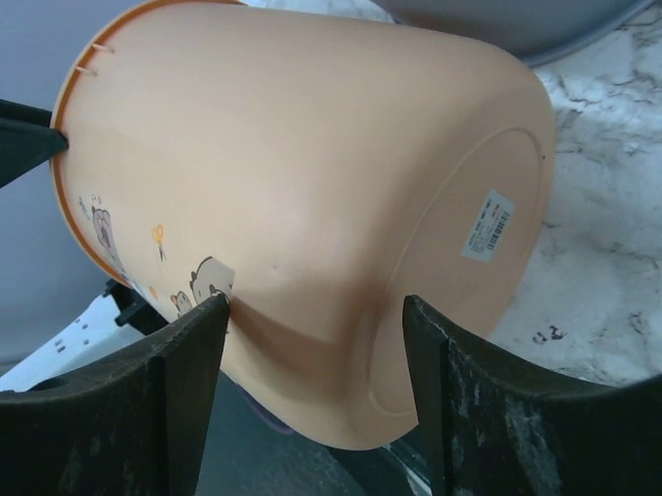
Camera-to-point at (9, 315) range?

63.1 cm.

Which of the point at (394, 37) and the point at (414, 302) is at the front, depth-wise?

Should be the point at (414, 302).

So how far is the point at (85, 465) from the point at (394, 37)?

Estimated: 15.6 cm.

For this image, determine the depth of the point at (88, 229).

It's about 24.0 cm away.

The point at (85, 465) — depth?

The point at (85, 465) sits about 6.2 cm away.

